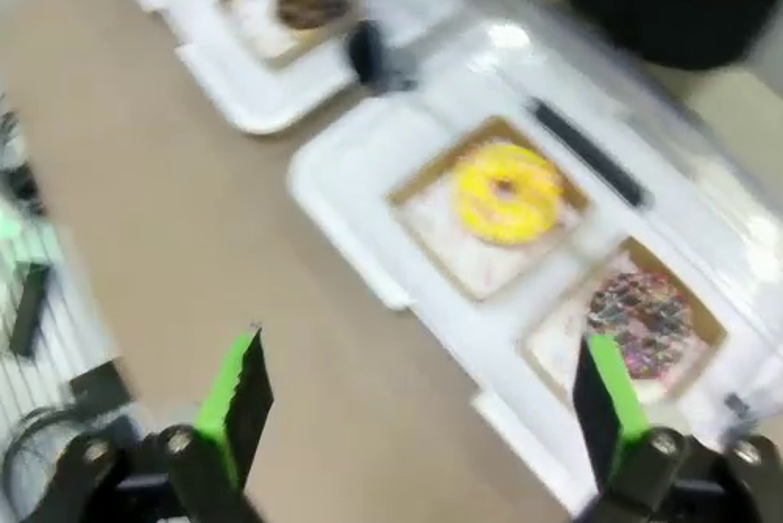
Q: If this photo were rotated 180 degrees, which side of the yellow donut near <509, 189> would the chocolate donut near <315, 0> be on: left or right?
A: right
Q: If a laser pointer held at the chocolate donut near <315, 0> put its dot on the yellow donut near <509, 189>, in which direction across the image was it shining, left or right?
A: right
